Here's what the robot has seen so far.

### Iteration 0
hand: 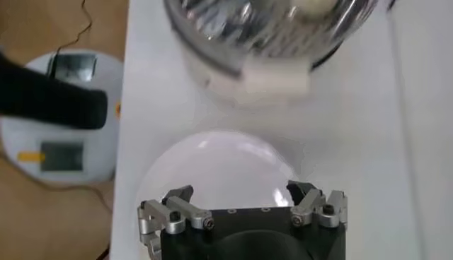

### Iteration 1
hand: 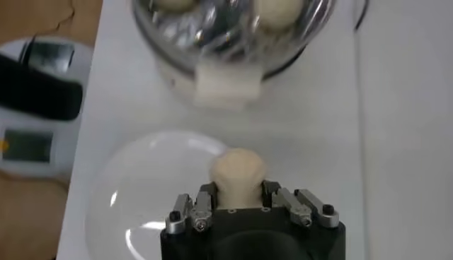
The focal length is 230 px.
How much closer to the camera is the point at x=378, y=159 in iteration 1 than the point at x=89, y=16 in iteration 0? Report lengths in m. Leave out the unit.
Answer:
0.767
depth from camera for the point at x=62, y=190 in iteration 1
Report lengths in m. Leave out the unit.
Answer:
1.052
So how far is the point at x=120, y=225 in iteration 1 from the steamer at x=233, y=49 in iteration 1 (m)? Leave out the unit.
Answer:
0.366
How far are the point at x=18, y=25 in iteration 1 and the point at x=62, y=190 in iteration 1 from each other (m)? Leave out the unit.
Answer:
0.869
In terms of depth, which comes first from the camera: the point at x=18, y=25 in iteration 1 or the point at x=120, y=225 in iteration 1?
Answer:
point at x=120, y=225 in iteration 1
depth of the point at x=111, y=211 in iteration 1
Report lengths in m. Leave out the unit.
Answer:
0.421
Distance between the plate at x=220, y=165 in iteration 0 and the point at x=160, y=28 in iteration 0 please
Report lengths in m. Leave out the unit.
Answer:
0.319
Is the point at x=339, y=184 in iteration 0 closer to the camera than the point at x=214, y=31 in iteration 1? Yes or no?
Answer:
no
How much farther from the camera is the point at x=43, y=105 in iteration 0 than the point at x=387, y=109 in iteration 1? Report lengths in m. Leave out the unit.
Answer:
0.263
